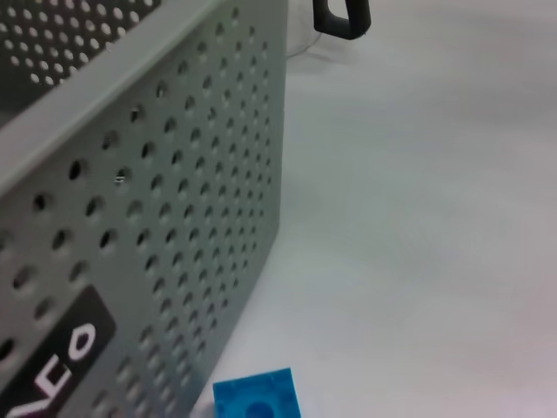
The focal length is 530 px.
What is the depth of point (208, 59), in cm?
14.2
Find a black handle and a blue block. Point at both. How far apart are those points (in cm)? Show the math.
Black handle: pixel (327, 23), depth ≈ 38.5 cm
Blue block: pixel (265, 395), depth ≈ 21.4 cm
Gap in the image plane ≈ 21.4 cm
Depth gap = 38.5 - 21.4 = 17.1 cm
Straight-line distance = √(gap in the image plane² + depth gap²) = √(21.4² + 17.1²) = 27.4 cm
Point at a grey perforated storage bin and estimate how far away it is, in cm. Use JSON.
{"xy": [140, 165], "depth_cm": 12.5}
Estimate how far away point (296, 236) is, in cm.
28.1
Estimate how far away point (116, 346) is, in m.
0.14
